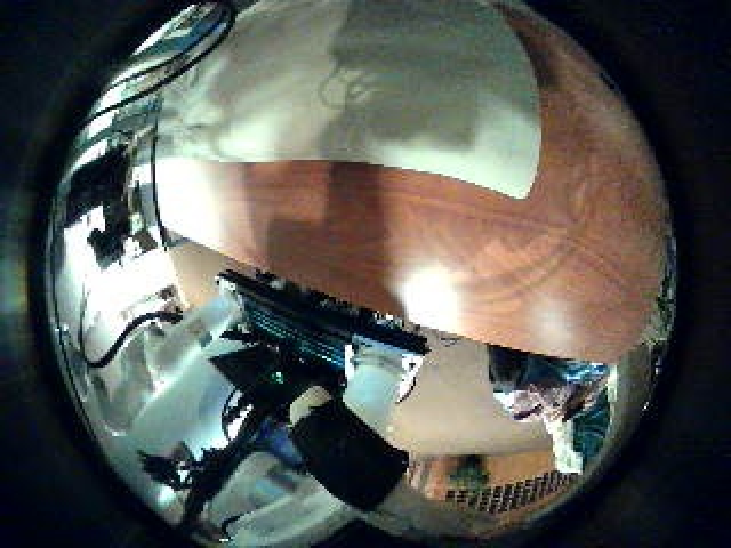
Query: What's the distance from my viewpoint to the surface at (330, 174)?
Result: 0.144 m
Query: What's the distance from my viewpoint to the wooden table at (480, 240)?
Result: 0.118 m
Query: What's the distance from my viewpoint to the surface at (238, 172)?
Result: 0.183 m
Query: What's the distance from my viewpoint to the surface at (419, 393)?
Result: 1.428 m
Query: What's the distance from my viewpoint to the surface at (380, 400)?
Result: 0.241 m
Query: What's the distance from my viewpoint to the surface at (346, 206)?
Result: 0.151 m
